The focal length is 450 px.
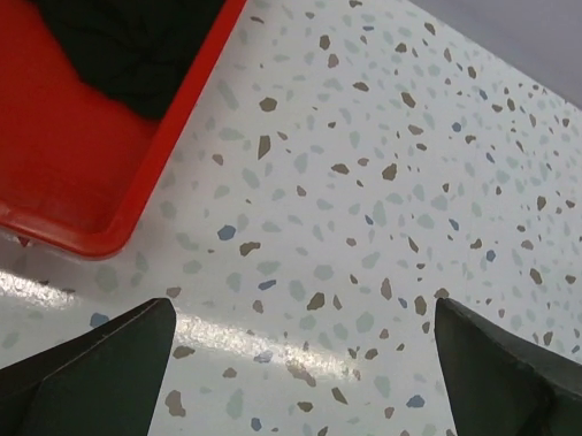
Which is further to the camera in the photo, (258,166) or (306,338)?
(258,166)

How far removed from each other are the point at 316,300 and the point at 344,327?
0.034m

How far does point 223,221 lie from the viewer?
37.4 centimetres

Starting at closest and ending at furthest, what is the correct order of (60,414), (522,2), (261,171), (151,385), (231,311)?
1. (60,414)
2. (151,385)
3. (231,311)
4. (261,171)
5. (522,2)

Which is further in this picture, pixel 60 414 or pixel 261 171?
pixel 261 171

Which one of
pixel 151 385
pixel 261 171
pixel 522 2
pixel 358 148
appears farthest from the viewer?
pixel 522 2

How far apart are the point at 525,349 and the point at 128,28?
1.138ft

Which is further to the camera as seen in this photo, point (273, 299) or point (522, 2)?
point (522, 2)

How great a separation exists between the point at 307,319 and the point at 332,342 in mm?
30

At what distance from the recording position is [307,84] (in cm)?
45.4

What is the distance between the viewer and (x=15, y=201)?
31.8 cm

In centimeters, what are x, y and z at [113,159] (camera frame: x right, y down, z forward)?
(-13.4, -4.4, 35.2)

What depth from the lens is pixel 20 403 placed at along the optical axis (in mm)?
76

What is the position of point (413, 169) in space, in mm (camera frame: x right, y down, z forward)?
(131, -52, 473)

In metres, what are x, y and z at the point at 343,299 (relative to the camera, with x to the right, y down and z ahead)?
(0.046, 0.072, 0.392)

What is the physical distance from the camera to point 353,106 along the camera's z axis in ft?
1.539

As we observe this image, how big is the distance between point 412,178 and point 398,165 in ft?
0.069

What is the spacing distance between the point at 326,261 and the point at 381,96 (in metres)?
0.206

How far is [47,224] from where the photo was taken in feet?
0.826

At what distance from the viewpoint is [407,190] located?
1.513ft

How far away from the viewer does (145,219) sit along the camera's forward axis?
1.151 feet

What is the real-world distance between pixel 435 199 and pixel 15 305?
38.2 centimetres

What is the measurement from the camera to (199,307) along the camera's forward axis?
34.4 cm
